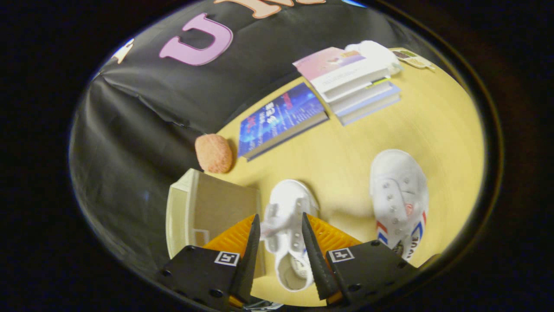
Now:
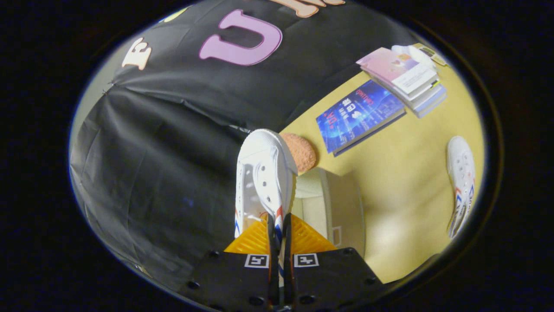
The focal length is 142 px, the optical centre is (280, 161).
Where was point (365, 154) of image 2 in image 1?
[270, 162]
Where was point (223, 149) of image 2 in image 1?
[163, 144]
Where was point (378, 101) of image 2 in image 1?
[298, 105]
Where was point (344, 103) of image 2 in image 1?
[267, 107]
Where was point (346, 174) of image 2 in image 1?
[250, 182]
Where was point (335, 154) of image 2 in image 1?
[248, 159]
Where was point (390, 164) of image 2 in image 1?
[292, 175]
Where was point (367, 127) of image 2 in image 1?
[275, 133]
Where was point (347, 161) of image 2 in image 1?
[253, 168]
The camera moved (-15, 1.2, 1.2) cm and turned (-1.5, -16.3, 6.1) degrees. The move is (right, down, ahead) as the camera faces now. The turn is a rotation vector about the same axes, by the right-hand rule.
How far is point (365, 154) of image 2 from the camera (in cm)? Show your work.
Match in image 1: (270, 162)
Lens distortion: too large to triangulate
Estimated depth ≈ 32.7 cm
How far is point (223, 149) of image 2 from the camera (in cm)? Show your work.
Match in image 1: (163, 144)
Lens distortion: too large to triangulate
Estimated depth ≈ 67.0 cm
